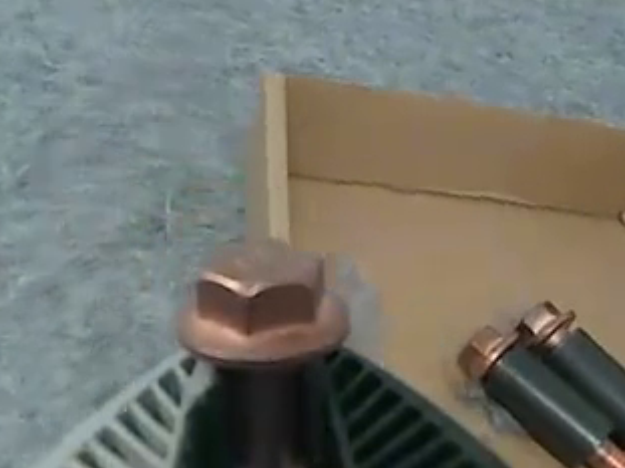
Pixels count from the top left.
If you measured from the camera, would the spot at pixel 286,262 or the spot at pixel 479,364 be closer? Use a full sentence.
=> In the depth comparison of the spot at pixel 286,262 and the spot at pixel 479,364, the closer one is the spot at pixel 286,262.
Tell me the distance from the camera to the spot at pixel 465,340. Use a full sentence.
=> The camera depth at the spot at pixel 465,340 is 24.5 centimeters.
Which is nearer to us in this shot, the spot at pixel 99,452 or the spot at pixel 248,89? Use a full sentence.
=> Between the spot at pixel 99,452 and the spot at pixel 248,89, the one closer to the camera is the spot at pixel 99,452.
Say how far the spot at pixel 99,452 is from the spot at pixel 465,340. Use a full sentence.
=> The spot at pixel 99,452 and the spot at pixel 465,340 sit about 16.2 centimeters from each other.
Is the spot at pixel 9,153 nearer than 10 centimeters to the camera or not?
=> no
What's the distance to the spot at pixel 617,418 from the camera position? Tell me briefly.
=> The spot at pixel 617,418 sits 23.2 centimeters from the camera.
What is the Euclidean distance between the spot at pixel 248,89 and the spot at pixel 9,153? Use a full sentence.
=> The distance from the spot at pixel 248,89 to the spot at pixel 9,153 is 7.9 centimeters.
